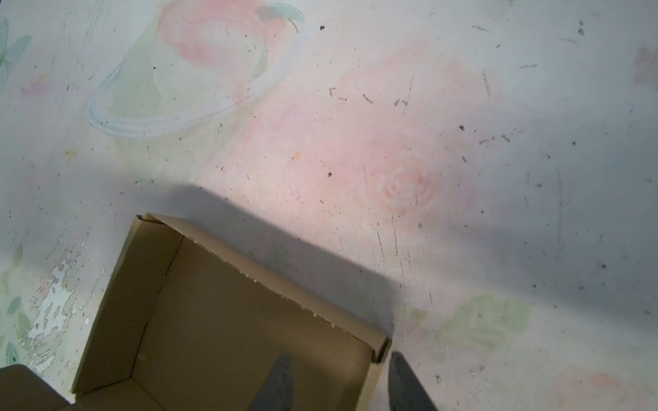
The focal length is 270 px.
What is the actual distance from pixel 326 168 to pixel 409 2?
13.3 cm

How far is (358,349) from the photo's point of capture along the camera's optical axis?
0.18 metres

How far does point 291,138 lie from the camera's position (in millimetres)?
228

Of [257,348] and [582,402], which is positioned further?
[257,348]

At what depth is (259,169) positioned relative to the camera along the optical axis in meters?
0.23

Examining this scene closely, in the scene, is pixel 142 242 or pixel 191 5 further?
pixel 191 5

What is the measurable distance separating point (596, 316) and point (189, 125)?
1.094 feet

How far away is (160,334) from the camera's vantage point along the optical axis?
9.58 inches

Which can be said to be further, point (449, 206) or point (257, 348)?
point (257, 348)

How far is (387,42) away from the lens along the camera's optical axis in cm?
21.0

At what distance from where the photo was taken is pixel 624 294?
140 mm

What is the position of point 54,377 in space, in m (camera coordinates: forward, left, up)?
(0.287, 0.283, -0.165)

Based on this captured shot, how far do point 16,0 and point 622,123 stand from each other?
2.440ft

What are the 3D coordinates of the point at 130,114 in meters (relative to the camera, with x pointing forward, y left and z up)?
(0.305, 0.215, 0.092)

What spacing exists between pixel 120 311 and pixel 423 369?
0.23m

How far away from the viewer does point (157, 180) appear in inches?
10.84

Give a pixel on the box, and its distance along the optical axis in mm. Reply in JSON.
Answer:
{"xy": [214, 336], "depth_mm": 224}

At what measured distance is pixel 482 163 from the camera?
0.571ft
